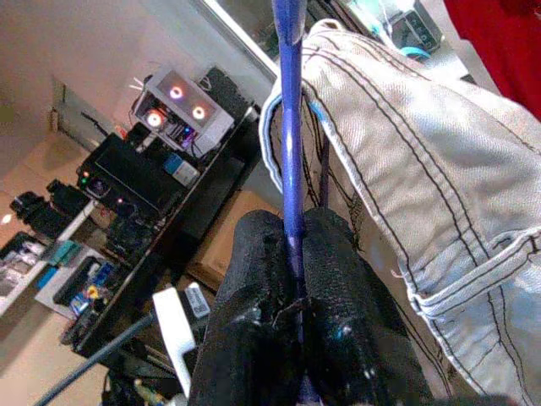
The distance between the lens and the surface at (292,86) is 77 mm.
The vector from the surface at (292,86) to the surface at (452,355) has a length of 121 mm.
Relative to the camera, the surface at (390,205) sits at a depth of 118 mm.
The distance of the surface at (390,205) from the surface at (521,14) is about 630 mm.
